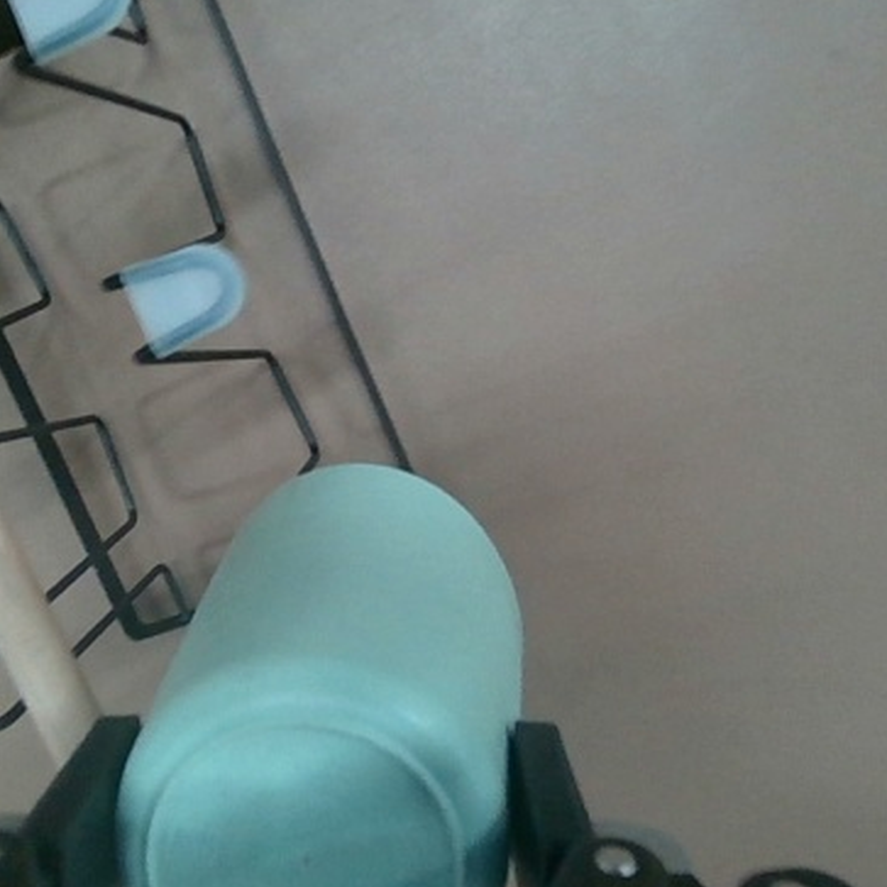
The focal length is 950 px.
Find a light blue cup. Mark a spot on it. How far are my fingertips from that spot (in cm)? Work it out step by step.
Where the fingertips would meet: at (332, 765), depth: about 16.4 cm
Light blue cup: at (316, 797), depth: about 12.5 cm
Ahead = object depth - fingertip depth = 12.5 - 16.4 = -3.9 cm
Right of the fingertips: about 0.0 cm
Down from the fingertips: about -1.0 cm
Total distance = sqrt(ahead^2 + right^2 + down^2) = sqrt((-3.9)^2 + 0.0^2 + (-1.0)^2) = 4.0 cm
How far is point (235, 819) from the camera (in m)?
0.126
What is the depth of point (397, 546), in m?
0.173
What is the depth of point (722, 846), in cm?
38.6
